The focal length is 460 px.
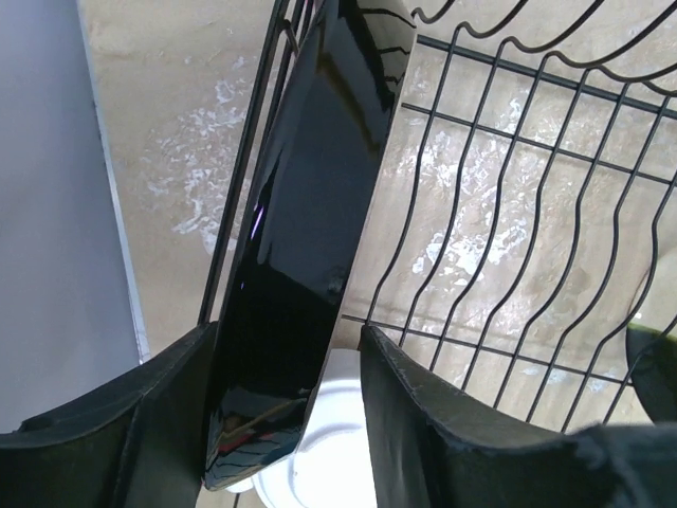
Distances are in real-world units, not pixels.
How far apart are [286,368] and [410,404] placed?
0.140ft

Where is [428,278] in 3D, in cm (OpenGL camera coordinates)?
(6.0, -1.7, -31.0)

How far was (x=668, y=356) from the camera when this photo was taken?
12.24 inches

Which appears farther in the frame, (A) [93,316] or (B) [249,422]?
(A) [93,316]

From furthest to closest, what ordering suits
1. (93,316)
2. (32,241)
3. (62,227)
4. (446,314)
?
1. (446,314)
2. (93,316)
3. (62,227)
4. (32,241)

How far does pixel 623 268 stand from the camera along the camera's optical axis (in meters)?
0.32

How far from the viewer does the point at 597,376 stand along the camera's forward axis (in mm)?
344

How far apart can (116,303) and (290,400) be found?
23.0cm

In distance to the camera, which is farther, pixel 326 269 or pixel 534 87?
pixel 534 87

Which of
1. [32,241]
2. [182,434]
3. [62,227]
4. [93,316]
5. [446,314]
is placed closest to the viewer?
[182,434]

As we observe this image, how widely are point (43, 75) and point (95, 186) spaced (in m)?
0.07

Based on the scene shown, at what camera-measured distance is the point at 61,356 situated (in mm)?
242

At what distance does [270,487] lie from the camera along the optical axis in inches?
10.04

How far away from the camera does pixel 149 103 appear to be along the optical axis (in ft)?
0.88

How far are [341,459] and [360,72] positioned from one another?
0.21 meters

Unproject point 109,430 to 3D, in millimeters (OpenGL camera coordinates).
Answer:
(-34, -26, -66)

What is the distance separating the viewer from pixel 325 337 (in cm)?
11.7

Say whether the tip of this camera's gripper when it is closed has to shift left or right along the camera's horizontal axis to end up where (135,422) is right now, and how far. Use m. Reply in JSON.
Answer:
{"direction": "left", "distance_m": 0.017}

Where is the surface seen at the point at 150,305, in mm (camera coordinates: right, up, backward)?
(-127, -35, -300)

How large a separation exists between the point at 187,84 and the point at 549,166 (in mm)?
232

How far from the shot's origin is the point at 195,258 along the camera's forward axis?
0.965ft

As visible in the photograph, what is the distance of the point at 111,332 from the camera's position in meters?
0.29

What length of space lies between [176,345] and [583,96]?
288 millimetres

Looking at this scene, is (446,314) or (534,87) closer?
(534,87)

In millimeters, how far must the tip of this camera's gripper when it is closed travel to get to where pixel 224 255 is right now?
151

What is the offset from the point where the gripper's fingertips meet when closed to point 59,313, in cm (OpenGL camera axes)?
(-13.8, -0.8, -9.4)

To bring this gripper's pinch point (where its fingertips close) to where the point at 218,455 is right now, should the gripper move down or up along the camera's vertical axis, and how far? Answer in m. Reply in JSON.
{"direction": "down", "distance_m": 0.028}
